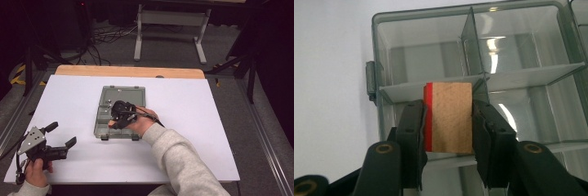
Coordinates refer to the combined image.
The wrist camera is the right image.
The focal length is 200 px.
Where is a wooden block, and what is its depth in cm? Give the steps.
Pixel: (448, 117)
Edges: (448, 82), (448, 152)
Span in the image = 152 - 82 = 70 px
Real span ≈ 3.0 cm
Distance = focal length · real span / span in the image = 200 · 3.0 / 70 = 8.6 cm
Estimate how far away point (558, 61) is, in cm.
16.3
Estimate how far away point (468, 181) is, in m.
0.14
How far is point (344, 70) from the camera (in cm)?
16.2
